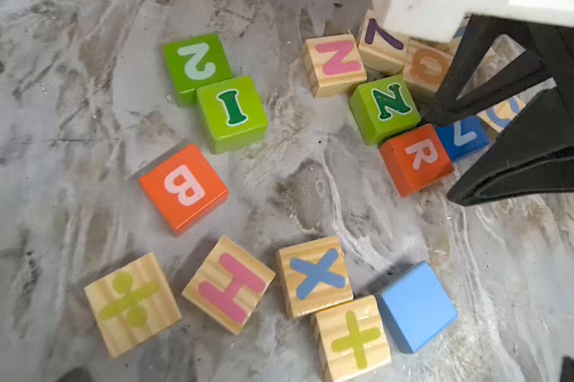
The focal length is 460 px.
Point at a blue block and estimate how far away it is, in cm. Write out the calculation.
Pixel: (416, 306)
Endpoints: (387, 330), (444, 288)
Size in pixels = √((444 − 387)² + (330 − 288)²) = 71 px
Actual size ≈ 3.4 cm
Distance from the camera = focal length × actual size ÷ size in pixels = 460 × 3.4 ÷ 71 = 22.0 cm
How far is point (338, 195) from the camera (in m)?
0.249
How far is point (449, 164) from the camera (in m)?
0.257
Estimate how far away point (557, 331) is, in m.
0.254
